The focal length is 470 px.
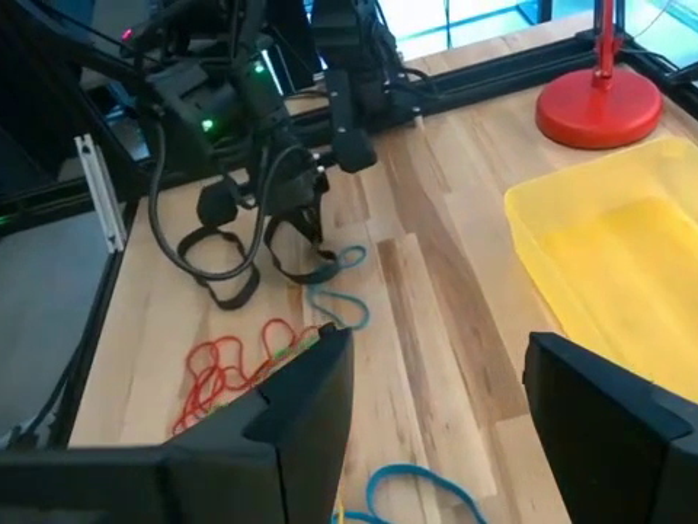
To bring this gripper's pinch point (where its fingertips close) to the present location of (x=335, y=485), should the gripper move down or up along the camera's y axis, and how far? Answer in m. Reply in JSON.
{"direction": "down", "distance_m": 0.022}

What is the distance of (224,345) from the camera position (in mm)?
475

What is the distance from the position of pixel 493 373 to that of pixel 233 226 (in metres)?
0.36

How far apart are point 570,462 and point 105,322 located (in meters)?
0.55

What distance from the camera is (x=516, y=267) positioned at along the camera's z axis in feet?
1.45

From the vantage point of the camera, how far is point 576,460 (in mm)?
76

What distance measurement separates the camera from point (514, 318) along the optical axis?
0.41 metres

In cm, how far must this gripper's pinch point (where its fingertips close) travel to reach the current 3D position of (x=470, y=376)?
29.7

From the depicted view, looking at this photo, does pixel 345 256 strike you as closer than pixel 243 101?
No

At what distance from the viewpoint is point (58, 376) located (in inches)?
19.80

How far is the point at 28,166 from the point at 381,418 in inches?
107.67

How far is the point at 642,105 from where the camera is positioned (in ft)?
1.68

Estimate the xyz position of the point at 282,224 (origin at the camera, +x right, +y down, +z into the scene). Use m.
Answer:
(-0.076, -0.044, 0.575)

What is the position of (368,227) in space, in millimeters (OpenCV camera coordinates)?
(24, -38, 533)

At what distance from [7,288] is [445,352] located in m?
2.49

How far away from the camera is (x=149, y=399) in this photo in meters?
0.46

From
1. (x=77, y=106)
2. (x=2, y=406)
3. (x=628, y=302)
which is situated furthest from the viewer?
(x=2, y=406)

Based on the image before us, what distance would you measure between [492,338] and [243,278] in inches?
10.83

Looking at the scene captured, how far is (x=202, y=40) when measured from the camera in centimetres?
39.7

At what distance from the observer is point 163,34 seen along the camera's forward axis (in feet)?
1.33

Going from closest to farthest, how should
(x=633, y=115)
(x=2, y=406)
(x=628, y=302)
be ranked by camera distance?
(x=628, y=302) → (x=633, y=115) → (x=2, y=406)

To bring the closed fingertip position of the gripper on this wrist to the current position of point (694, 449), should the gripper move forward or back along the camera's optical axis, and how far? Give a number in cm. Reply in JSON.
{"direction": "back", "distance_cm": 5.6}

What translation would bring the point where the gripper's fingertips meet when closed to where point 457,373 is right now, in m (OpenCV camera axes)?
(0.069, 0.074, 0.281)

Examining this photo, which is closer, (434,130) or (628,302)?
(628,302)

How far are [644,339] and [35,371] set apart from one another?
212.6cm

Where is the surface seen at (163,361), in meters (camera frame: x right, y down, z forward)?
(-0.179, 0.097, 0.481)

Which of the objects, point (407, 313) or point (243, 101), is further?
point (407, 313)
